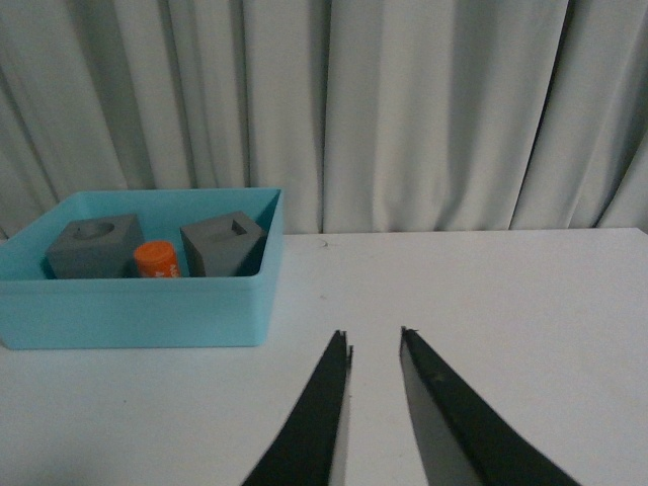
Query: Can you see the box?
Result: yes
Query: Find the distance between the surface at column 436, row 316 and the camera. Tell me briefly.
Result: Roughly 51.1 cm from the viewpoint.
